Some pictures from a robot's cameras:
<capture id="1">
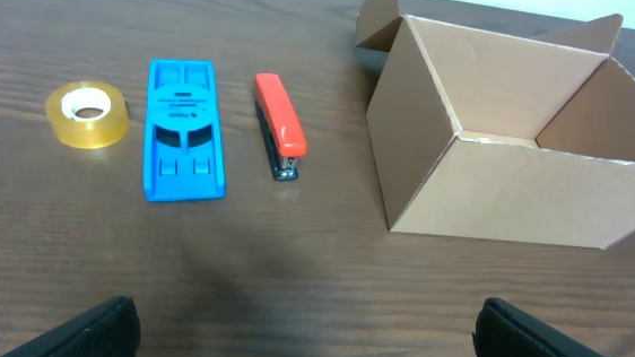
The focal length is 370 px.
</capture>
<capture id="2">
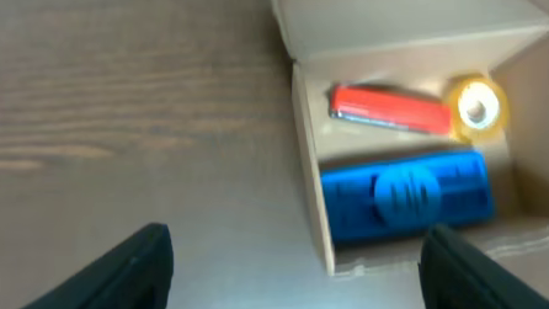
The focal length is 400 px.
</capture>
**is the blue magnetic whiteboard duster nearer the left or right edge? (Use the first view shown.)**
Left

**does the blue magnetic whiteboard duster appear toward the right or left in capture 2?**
Right

